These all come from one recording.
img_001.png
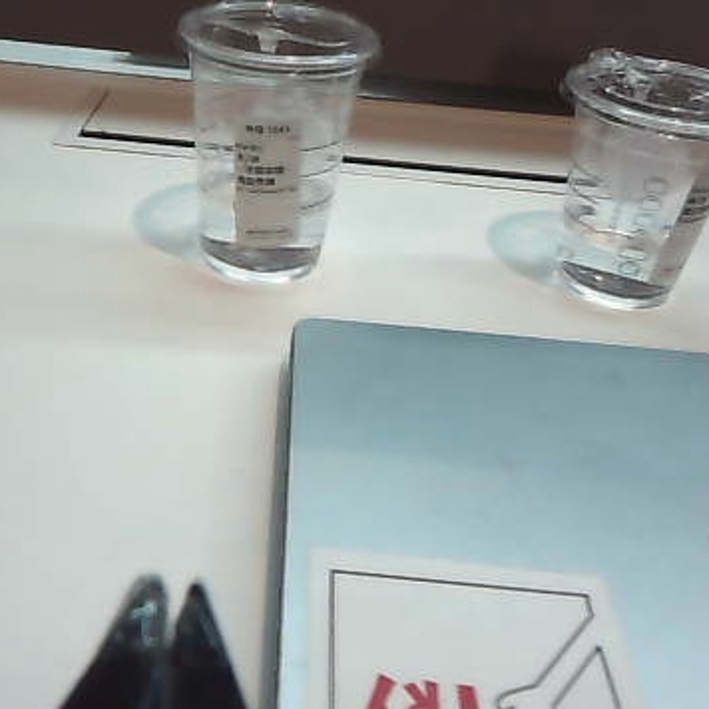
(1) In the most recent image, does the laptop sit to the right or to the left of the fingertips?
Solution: right
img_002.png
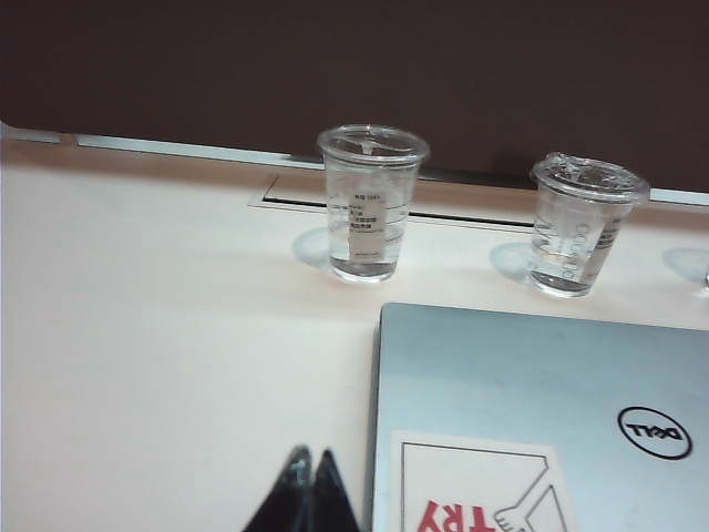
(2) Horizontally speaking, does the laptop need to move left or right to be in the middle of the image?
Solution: left
